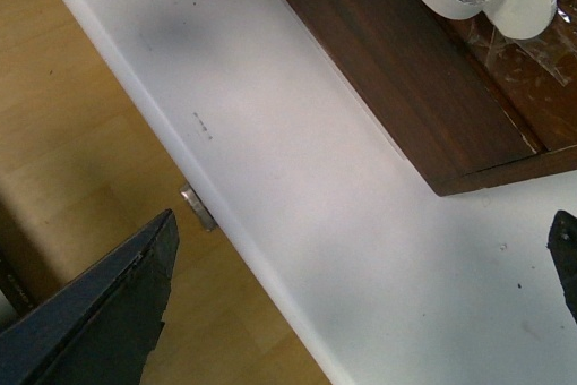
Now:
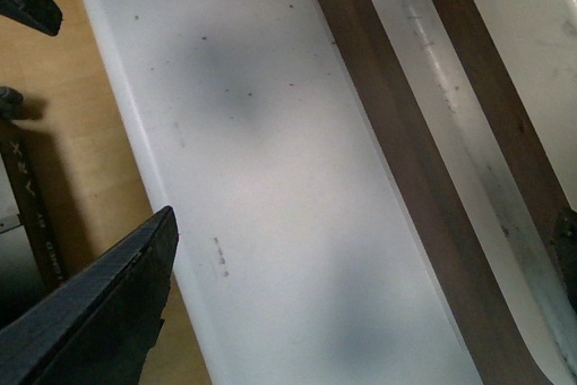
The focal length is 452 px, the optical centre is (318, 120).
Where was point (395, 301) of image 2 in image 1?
[345, 134]
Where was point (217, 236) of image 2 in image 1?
[196, 111]
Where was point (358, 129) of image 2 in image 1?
[285, 16]
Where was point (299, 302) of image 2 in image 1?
[272, 148]
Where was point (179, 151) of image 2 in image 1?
[148, 54]
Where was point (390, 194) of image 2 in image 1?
[322, 58]
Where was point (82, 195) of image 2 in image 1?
[31, 225]
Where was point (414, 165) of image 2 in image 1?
[332, 16]
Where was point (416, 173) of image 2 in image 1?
[335, 22]
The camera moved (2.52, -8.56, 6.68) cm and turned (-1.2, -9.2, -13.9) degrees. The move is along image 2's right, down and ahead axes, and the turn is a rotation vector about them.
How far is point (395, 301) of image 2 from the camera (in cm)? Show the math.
In image 1: (345, 134)
Lens distortion: small
Corrected for the turn = (345, 134) rotated by (1.2, 9.2, 13.9) degrees = (415, 140)
Shift in y = 140 − 301 = -161 px
Pixels from centre = 140 − 120 = 20 px
Depth = (focal length × move down − pixels from centre × move ahead) / shift = (452 × (-8.56) − 20 × 6.68) / (-161) = (-3869.12 − 133.6) / (-161) = -4002.72 / (-161) = 24.9 cm
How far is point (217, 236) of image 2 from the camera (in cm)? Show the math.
In image 1: (196, 111)
Lens distortion: small
Corrected for the turn = (196, 111) rotated by (1.2, 9.2, 13.9) degrees = (277, 82)
Shift in y = 82 − 236 = -154 px
Pixels from centre = 82 − 120 = -38 px
Depth = (focal length × move down − pixels from centre × move ahead) / shift = (452 × (-8.56) − (-38) × 6.68) / (-154) = (-3869.12 − (-253.84)) / (-154) = -3615.28 / (-154) = 23.5 cm
